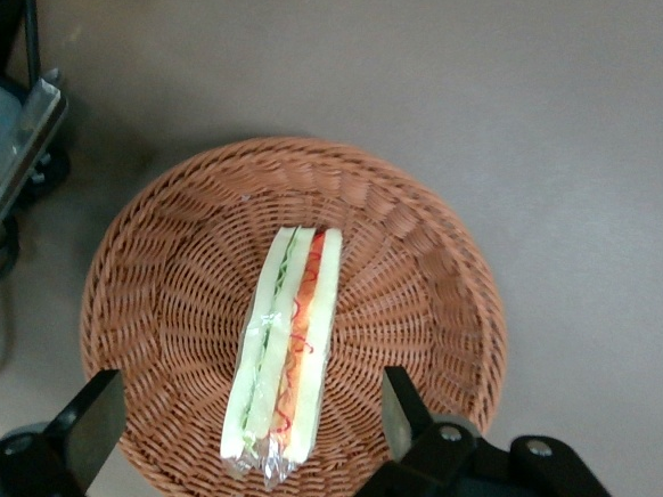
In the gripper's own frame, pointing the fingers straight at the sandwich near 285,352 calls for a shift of 0.003m left and 0.035m down.
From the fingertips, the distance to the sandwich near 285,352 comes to 0.097m.
